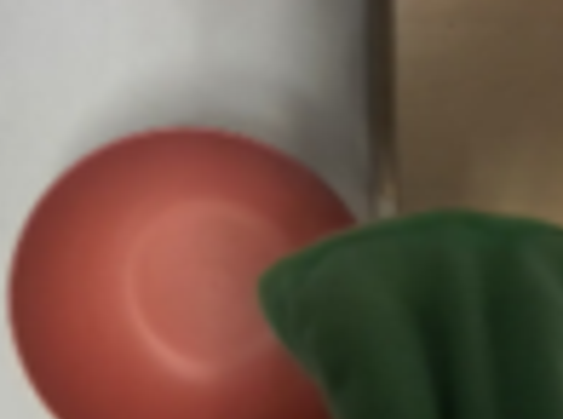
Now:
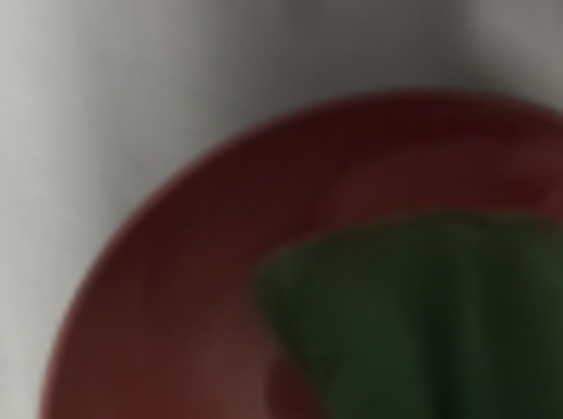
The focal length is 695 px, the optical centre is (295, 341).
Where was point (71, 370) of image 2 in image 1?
[34, 233]
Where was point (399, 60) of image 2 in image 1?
[254, 98]
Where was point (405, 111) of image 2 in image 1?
[217, 138]
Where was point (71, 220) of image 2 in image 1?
[54, 152]
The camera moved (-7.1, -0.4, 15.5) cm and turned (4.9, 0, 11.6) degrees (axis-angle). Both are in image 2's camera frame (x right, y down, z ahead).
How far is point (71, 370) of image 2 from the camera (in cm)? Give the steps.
Match in image 1: (34, 233)
Lens distortion: small
With the camera's turn undone = (34, 233) rotated by (-4.9, 0, -11.6) degrees = (25, 347)
Parallax in x = 25 - 71 = -46 px
Pixels from centre = 25 - 295 = -270 px
Depth = (focal length × move right - pixels from centre × move ahead) / parallax = (695 × (-7.1) - (-270) × 15.5) / (-46) = (-4934.5 - (-4185)) / (-46) = -749.5 / (-46) = 16.3 cm
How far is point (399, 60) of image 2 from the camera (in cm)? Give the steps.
Match in image 1: (254, 98)
Lens distortion: small
With the camera's turn undone = (254, 98) rotated by (-4.9, 0, -11.6) degrees = (214, 175)
Parallax in x = 214 - 399 = -185 px
Pixels from centre = 214 - 295 = -81 px
Depth = (focal length × move right - pixels from centre × move ahead) / parallax = (695 × (-7.1) - (-81) × 15.5) / (-185) = (-4934.5 - (-1255.5)) / (-185) = -3679 / (-185) = 19.9 cm
